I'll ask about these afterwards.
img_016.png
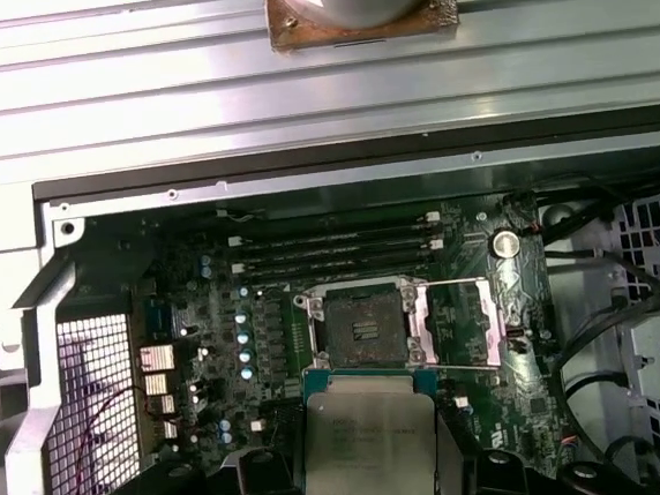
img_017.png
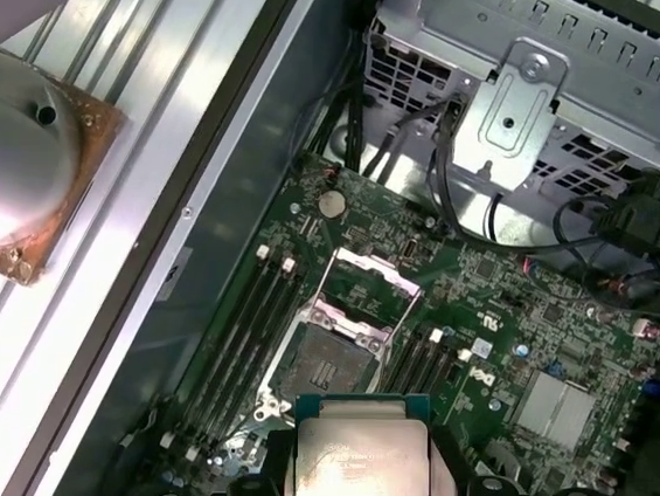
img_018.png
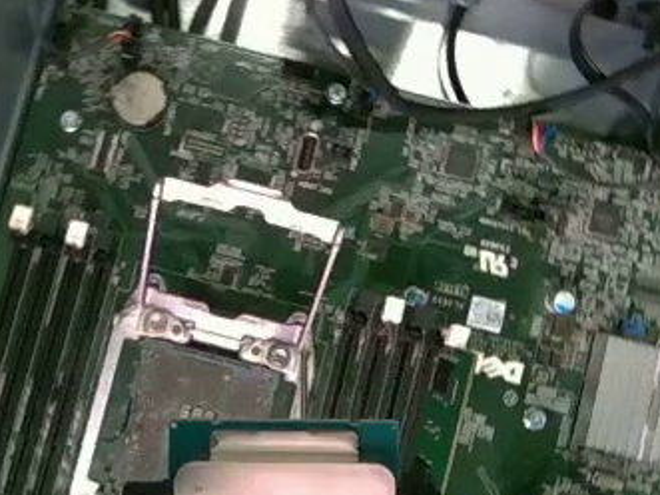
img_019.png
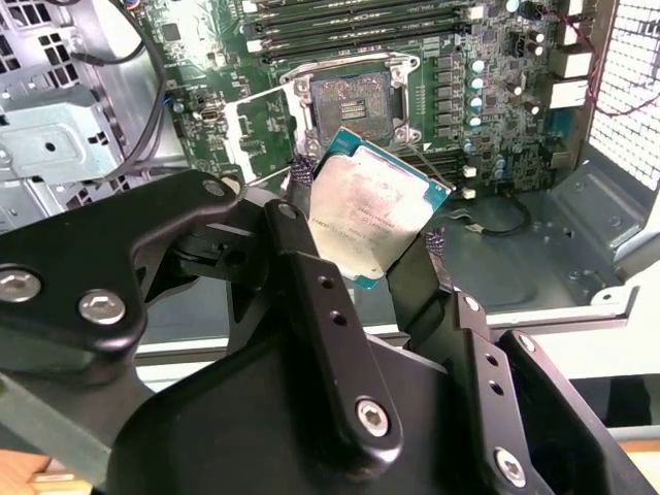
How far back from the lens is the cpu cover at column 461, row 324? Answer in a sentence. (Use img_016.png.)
Along the camera's viewing axis, the cpu cover at column 461, row 324 is 34.3 centimeters out.

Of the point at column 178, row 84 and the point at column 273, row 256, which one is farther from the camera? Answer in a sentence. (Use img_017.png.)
Seen from the camera, of the point at column 273, row 256 and the point at column 178, row 84 the further one is the point at column 178, row 84.

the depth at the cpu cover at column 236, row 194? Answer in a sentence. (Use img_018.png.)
Relative to the camera, the cpu cover at column 236, row 194 sits at a depth of 29.5 centimeters.

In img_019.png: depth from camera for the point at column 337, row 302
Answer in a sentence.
Relative to the camera, the point at column 337, row 302 sits at a depth of 8.2 centimeters.

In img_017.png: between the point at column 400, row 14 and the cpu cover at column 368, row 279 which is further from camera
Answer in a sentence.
Given the point at column 400, row 14 and the cpu cover at column 368, row 279, the farther one from the lens is the cpu cover at column 368, row 279.

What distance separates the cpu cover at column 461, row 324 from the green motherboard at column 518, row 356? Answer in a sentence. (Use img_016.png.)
Measured in 3D, the distance from the cpu cover at column 461, row 324 to the green motherboard at column 518, row 356 is 5.0 centimeters.

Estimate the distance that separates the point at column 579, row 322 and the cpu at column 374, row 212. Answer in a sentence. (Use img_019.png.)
Measured point to point, the point at column 579, row 322 and the cpu at column 374, row 212 are 16.6 centimeters apart.

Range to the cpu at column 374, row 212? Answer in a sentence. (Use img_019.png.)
The distance between the lens and the cpu at column 374, row 212 is 14.5 centimeters.

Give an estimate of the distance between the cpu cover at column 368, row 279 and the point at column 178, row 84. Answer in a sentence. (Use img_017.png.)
Measured point to point, the cpu cover at column 368, row 279 and the point at column 178, row 84 are 22.3 centimeters apart.

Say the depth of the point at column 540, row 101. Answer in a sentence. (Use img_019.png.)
The distance from the camera to the point at column 540, row 101 comes out to 30.1 centimeters.

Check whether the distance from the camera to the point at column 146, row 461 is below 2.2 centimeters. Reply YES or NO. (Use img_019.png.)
NO

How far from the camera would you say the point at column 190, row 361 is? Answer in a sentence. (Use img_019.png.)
The depth of the point at column 190, row 361 is 26.1 centimeters.

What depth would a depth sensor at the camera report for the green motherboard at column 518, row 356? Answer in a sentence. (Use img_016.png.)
The range from the camera to the green motherboard at column 518, row 356 is 34.0 centimeters.

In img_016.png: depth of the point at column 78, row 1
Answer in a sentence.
From where the picture was taken, the point at column 78, row 1 is about 39.4 centimeters away.

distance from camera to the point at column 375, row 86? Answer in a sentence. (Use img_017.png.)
The point at column 375, row 86 appears at a camera distance of 34.9 centimeters.

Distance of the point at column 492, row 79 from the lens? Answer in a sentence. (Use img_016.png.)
The point at column 492, row 79 lies at roughly 37.5 centimeters from the camera.

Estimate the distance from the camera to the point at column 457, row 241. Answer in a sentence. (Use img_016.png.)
The distance from the camera to the point at column 457, row 241 is 34.7 centimeters.

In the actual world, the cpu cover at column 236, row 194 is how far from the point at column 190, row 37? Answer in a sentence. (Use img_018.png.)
Going straight from the cpu cover at column 236, row 194 to the point at column 190, row 37 covers 6.3 centimeters.

